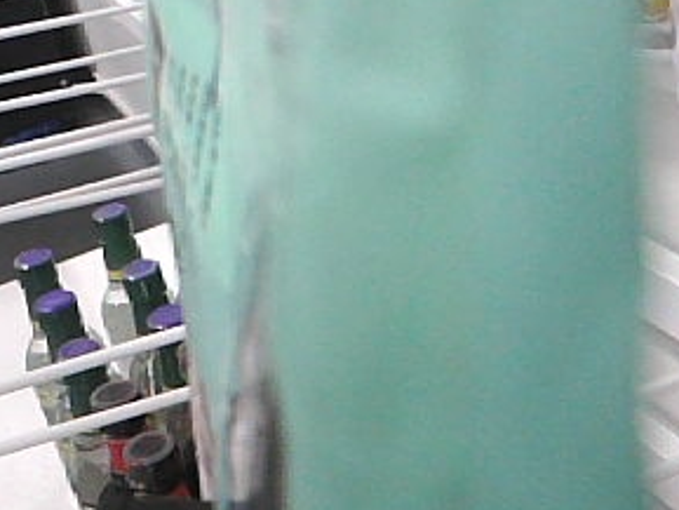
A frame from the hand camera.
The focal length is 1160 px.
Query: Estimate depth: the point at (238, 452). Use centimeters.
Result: 7.6
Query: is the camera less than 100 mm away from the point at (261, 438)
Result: Yes.
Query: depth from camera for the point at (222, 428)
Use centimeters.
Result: 8.4
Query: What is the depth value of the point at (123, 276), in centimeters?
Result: 83.2
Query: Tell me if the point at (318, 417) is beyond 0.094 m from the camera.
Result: No.
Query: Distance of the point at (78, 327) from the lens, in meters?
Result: 0.825
